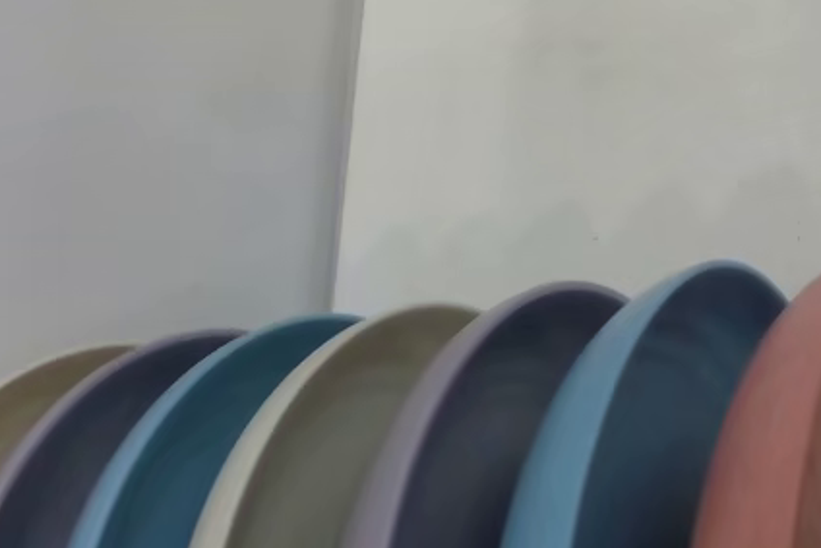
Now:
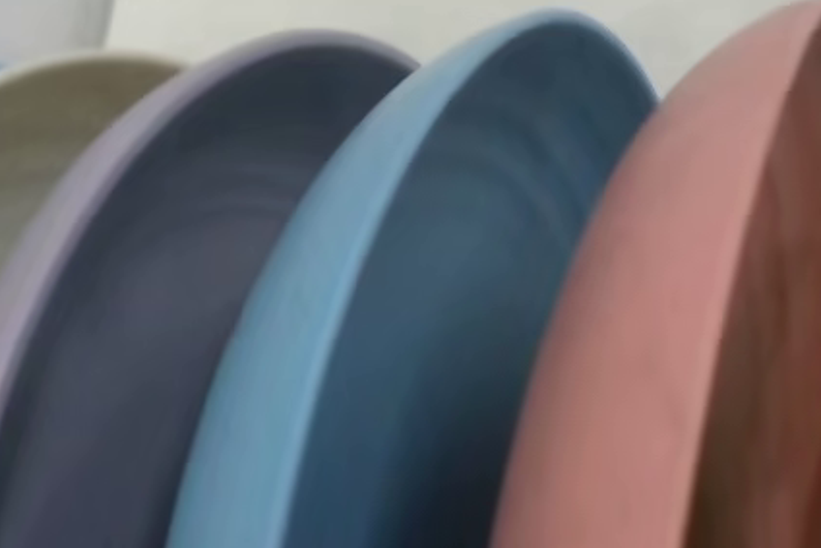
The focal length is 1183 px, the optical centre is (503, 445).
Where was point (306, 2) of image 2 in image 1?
[499, 179]
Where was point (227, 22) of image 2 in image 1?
[437, 201]
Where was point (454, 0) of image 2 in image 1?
[617, 165]
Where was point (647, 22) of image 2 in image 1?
[779, 167]
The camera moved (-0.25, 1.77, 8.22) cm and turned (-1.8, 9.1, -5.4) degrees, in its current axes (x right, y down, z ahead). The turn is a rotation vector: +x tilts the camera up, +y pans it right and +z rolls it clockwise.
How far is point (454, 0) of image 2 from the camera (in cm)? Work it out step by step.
Same point in image 1: (617, 165)
Lens distortion: small
Without the rotation = (617, 165) rotated by (1.8, -9.1, 5.4) degrees = (457, 130)
Disparity in y = 130 − 0 = 130 px
Pixels from centre = 130 − 445 = -315 px
Depth = (focal length × move down − pixels from centre × move ahead) / disparity = (1183 × 1.77 − (-315) × 8.22) / 130 = (2093.91 − (-2589.3)) / 130 = 4683.21 / 130 = 36.0 cm
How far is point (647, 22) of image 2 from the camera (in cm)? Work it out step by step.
Same point in image 1: (779, 167)
Lens distortion: small
Without the rotation = (779, 167) rotated by (1.8, -9.1, 5.4) degrees = (614, 153)
Disparity in y = 153 − 22 = 131 px
Pixels from centre = 153 − 445 = -292 px
Depth = (focal length × move down − pixels from centre × move ahead) / disparity = (1183 × 1.77 − (-292) × 8.22) / 131 = (2093.91 − (-2400.24)) / 131 = 4494.15 / 131 = 34.3 cm
